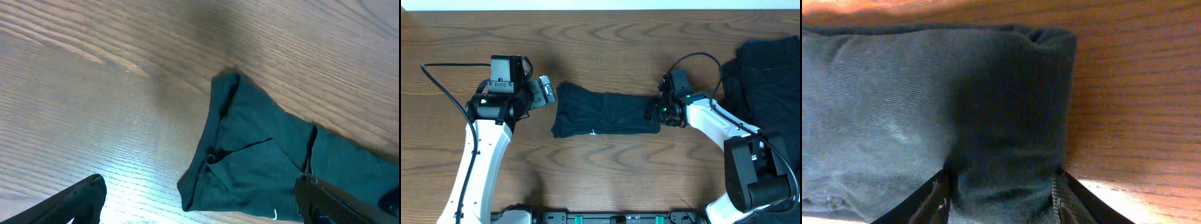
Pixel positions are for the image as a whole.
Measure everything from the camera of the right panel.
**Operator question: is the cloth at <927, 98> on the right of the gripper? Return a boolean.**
false

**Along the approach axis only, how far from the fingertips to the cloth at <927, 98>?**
0.012 metres

